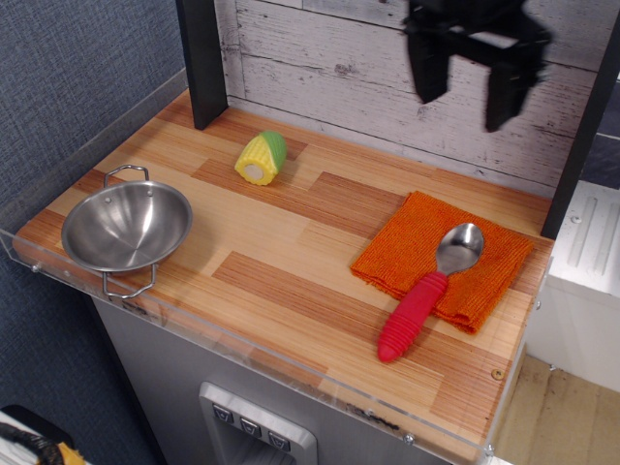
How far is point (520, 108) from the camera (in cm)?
36.6
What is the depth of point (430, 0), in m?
0.36
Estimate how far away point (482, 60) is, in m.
0.35
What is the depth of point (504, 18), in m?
0.33
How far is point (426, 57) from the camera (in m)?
0.38
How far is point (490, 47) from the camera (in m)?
0.35
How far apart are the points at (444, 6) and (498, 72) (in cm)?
5.0
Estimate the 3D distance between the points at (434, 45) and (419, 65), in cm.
1.5
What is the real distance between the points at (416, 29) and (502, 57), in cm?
6.2
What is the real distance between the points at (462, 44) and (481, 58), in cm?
1.5
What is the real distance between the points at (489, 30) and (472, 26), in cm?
1.1
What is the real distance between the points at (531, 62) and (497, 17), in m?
0.03
